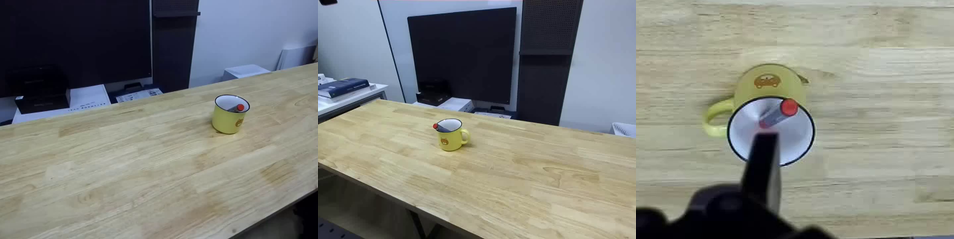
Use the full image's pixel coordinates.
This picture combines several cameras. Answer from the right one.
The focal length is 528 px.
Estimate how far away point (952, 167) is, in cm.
74.8
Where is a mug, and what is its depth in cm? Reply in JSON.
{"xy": [794, 140], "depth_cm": 60.9}
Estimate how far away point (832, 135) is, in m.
0.70
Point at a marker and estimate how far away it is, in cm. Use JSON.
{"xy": [779, 113], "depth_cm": 55.6}
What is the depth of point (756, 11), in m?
0.60
